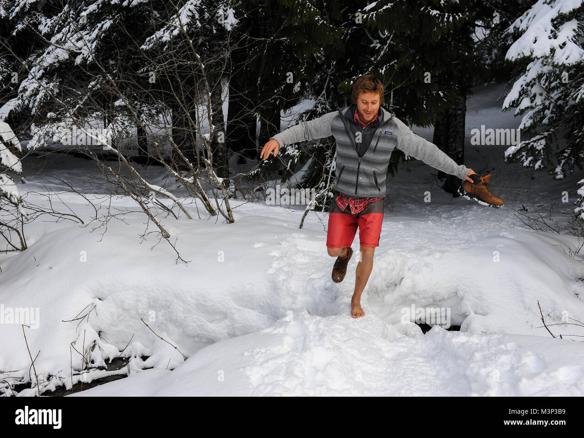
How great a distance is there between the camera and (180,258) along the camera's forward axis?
4394 mm

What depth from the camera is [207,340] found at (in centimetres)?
398

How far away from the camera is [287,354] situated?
288cm

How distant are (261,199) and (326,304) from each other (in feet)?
17.6

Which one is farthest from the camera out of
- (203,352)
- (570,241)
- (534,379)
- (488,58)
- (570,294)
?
(488,58)

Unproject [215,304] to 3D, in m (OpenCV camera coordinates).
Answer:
(-0.71, 0.80, 4.02)

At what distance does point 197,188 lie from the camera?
18.0 feet

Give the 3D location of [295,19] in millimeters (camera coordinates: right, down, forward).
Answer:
(53, -2888, 6231)

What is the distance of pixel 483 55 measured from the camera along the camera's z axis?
10048mm

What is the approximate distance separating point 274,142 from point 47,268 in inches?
110

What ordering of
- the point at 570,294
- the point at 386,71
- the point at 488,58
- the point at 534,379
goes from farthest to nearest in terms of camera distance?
1. the point at 488,58
2. the point at 386,71
3. the point at 570,294
4. the point at 534,379

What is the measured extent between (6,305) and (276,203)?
16.9 ft

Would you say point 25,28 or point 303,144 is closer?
point 303,144

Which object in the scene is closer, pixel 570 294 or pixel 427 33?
pixel 570 294

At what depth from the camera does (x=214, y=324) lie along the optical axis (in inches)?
157

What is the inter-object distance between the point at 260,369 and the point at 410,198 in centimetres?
832

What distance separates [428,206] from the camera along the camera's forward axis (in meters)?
9.47

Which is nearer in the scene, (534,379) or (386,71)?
(534,379)

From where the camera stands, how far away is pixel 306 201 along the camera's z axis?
875cm

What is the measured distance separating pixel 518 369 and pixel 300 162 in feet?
18.7

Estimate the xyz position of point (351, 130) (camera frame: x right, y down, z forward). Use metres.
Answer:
(0.47, -0.71, 3.43)

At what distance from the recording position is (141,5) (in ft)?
31.5

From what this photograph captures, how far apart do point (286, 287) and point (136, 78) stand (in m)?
7.90
